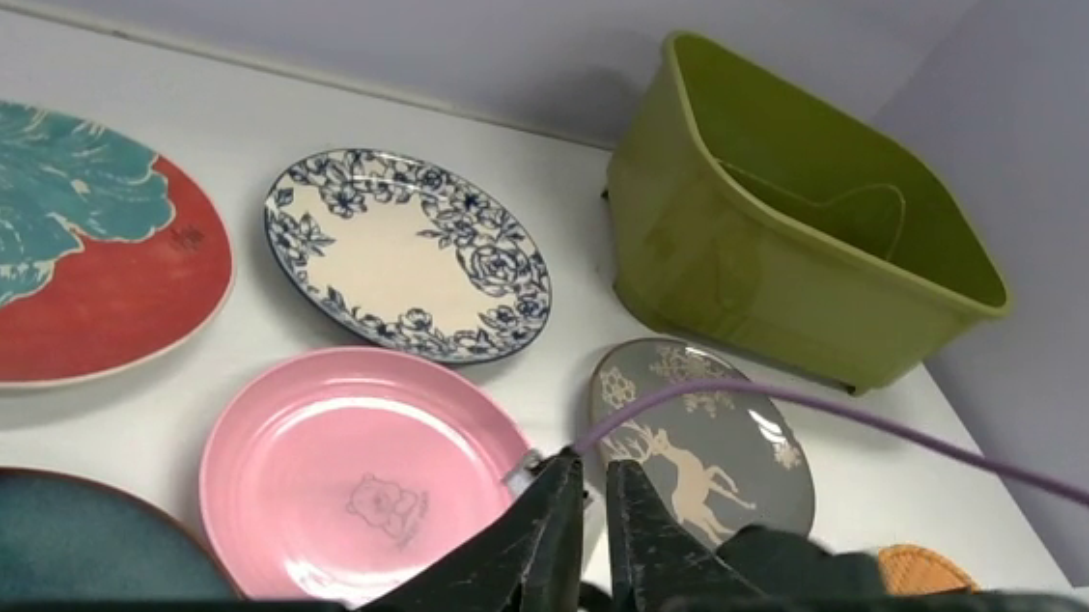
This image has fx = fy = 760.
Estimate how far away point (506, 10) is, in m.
0.687
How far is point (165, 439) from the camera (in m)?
0.400
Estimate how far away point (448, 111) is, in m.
0.731
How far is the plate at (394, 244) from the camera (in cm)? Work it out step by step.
Actual span ~ 21.2 cm
Opposite edges: (266, 199), (548, 312)
Span in pixels = sqrt((548 - 266)**2 + (312 - 199)**2) = 304 px
Depth = focal length * actual span / span in pixels = 760 * 21.2 / 304 = 53.0 cm
